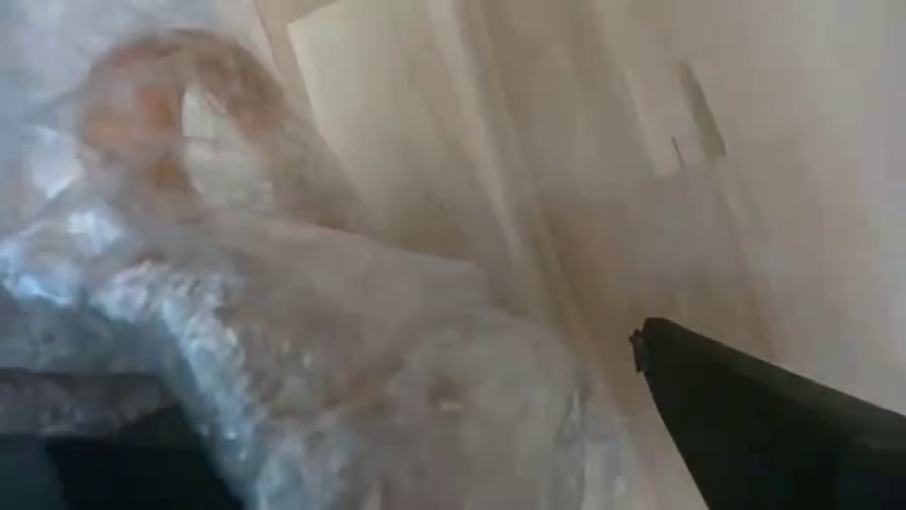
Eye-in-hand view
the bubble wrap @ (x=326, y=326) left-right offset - 38 millimeters to the left
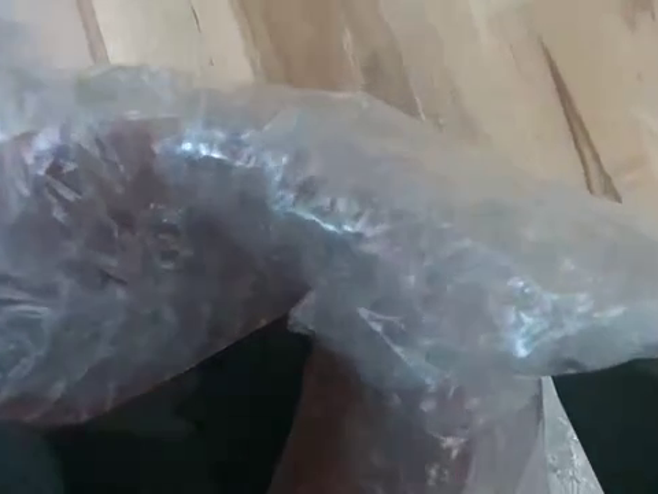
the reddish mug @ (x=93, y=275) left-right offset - 83 millimeters to the left
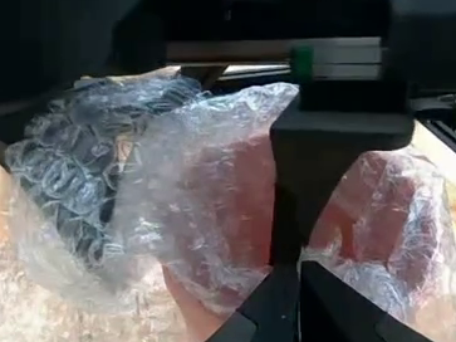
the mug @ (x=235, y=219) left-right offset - 20 millimeters to the left
